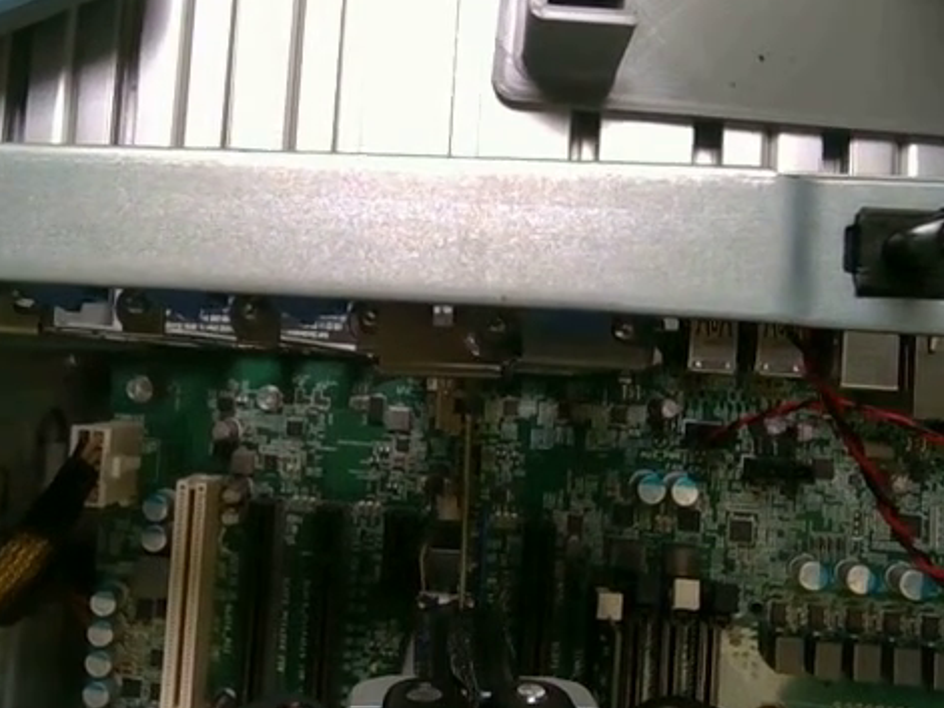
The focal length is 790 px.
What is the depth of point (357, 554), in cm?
23.7
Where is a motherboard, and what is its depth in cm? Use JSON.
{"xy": [321, 492], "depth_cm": 24.0}
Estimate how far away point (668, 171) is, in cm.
8.6
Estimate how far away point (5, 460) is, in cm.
21.0
